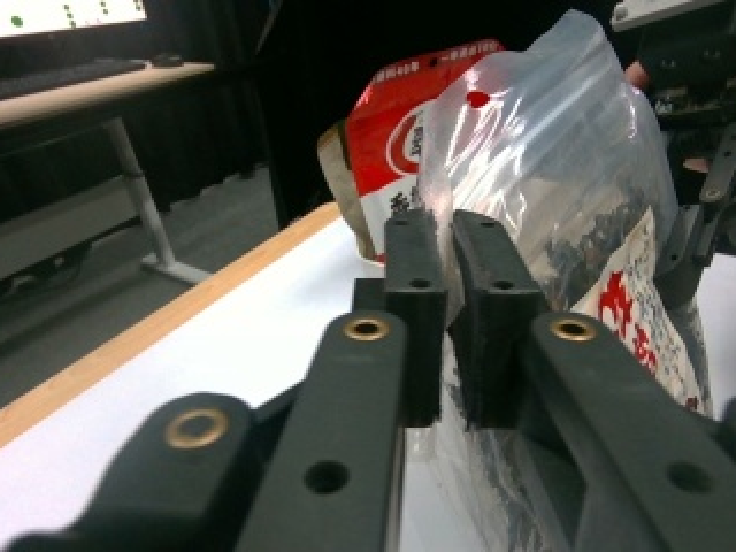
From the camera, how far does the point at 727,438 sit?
54 millimetres

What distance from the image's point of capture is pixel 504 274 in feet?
0.275

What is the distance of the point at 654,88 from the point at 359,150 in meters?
0.213

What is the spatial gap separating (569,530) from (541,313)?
0.031 meters

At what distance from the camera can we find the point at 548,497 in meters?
0.069

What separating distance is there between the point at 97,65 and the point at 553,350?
67.33 inches

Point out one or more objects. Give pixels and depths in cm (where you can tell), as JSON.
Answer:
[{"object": "bag", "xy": [576, 173]}, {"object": "red pack", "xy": [403, 113], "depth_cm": 39.9}]

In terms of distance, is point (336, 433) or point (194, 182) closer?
point (336, 433)

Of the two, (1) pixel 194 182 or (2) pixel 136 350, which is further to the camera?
(1) pixel 194 182

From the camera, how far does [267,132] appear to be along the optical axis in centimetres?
149.2

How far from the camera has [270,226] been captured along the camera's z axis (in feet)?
7.125

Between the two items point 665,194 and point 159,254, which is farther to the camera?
point 159,254

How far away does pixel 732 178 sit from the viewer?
19.7 cm

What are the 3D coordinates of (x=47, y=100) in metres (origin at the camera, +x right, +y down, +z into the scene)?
(-0.728, -0.402, 1.184)

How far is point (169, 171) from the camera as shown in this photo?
7.755 ft

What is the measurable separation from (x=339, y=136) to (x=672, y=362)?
0.315 m

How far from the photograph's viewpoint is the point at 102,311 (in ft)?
5.812

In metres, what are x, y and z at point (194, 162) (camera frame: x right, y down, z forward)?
(-0.825, -0.546, 2.448)
